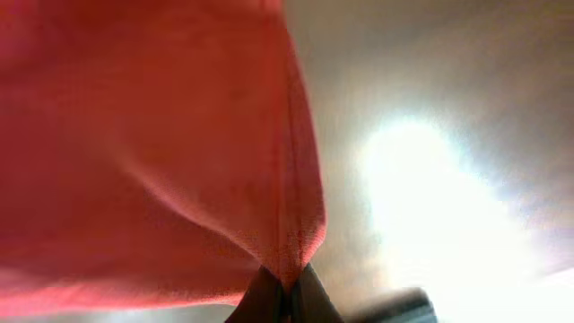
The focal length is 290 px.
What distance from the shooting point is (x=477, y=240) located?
362 millimetres

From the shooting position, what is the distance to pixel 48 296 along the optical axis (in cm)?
31.8

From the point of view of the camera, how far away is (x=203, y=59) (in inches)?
10.67

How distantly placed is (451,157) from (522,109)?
0.275 ft

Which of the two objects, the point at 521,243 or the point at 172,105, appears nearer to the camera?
the point at 172,105

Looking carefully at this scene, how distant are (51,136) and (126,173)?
77 mm

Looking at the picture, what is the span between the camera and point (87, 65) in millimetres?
265

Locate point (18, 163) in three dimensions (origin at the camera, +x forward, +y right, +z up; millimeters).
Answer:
(278, -257, -3)

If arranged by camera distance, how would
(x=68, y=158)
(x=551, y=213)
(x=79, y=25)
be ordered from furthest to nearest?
(x=551, y=213) > (x=68, y=158) > (x=79, y=25)

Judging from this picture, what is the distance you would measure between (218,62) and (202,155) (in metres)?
0.091

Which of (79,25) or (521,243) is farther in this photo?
(521,243)

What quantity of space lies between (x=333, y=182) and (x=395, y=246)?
124 millimetres

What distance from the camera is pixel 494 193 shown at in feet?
1.104

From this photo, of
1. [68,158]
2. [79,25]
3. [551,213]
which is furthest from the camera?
[551,213]

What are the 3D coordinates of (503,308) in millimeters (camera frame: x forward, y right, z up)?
(417, 317, -214)

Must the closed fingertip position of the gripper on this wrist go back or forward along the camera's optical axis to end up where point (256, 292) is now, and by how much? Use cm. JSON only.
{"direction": "back", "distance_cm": 2.9}

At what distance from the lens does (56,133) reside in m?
0.277

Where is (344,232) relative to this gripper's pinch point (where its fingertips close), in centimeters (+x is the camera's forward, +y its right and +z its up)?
(24.6, 7.1, -5.0)

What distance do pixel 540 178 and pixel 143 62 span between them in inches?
17.58

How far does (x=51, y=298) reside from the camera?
0.321m

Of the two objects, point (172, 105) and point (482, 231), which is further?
point (482, 231)

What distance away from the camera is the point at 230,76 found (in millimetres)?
276

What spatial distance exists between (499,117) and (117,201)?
402 mm

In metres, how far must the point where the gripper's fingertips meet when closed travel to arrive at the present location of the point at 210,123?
0.214

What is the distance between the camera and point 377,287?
37.9 cm

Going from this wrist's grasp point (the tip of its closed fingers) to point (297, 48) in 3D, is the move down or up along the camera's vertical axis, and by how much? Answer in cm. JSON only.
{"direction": "up", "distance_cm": 13.6}

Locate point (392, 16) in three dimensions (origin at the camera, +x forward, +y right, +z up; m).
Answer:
(0.255, 0.095, 0.127)
